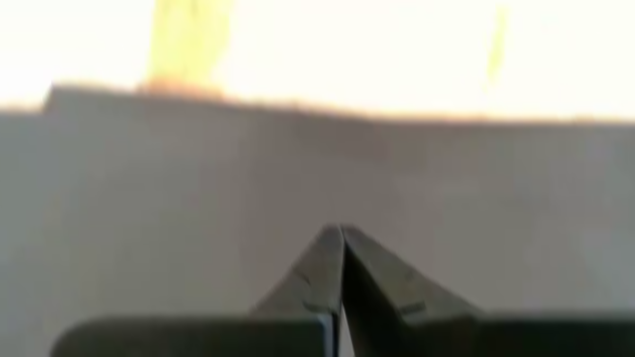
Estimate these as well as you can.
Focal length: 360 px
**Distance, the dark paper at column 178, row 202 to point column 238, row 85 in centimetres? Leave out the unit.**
5.0

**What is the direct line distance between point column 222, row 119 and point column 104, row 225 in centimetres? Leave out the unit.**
6.1

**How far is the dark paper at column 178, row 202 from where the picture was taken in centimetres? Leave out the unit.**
13.6

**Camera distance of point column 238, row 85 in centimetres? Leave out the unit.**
13.9

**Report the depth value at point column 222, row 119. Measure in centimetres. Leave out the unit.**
13.7

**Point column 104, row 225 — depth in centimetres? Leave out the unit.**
13.5

